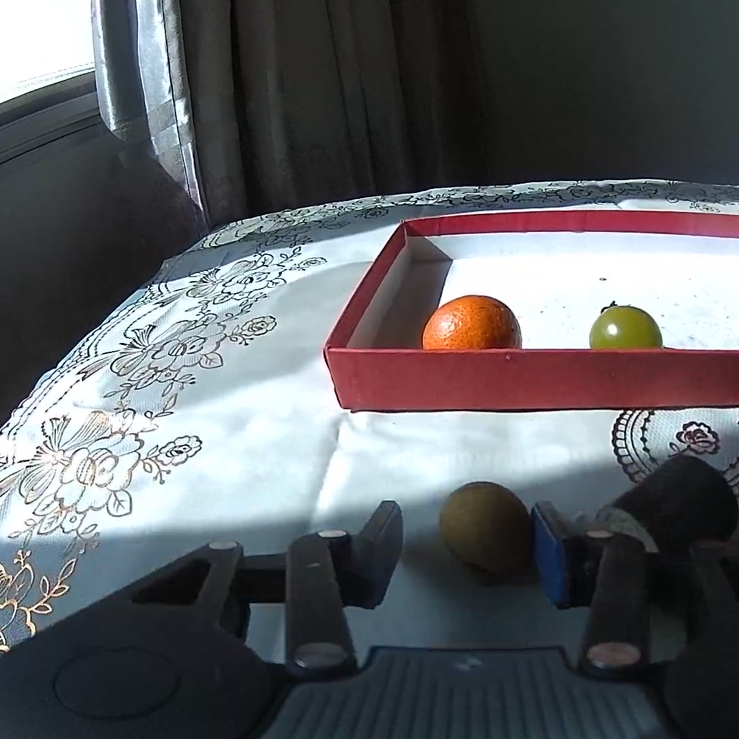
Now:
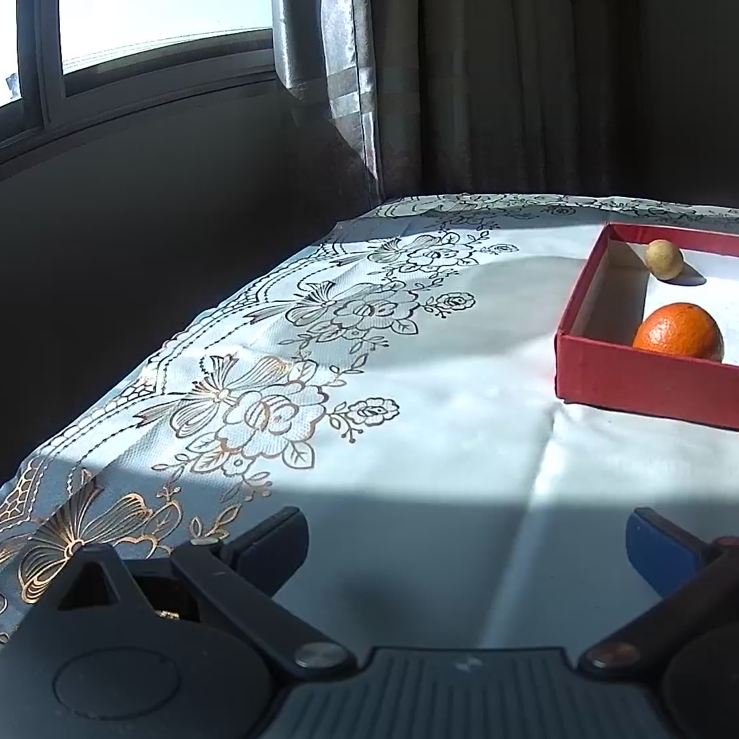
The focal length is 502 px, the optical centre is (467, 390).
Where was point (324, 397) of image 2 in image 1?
[140, 443]
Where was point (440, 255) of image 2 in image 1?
[252, 280]
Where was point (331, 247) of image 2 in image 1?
[157, 288]
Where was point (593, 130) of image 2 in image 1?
[422, 124]
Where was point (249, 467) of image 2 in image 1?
[81, 521]
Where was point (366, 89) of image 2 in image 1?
[183, 121]
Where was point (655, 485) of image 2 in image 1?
[435, 481]
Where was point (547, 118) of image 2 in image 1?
[371, 120]
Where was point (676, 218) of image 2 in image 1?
[491, 202]
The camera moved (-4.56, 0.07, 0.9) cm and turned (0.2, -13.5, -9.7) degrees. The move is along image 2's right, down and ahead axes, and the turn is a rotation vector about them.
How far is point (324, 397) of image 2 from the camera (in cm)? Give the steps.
Match in image 1: (140, 443)
Lens distortion: too large to triangulate
Depth by eye ≈ 24.8 cm
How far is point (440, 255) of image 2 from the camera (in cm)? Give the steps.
Match in image 1: (252, 280)
Lens distortion: too large to triangulate
Depth by eye ≈ 41.6 cm
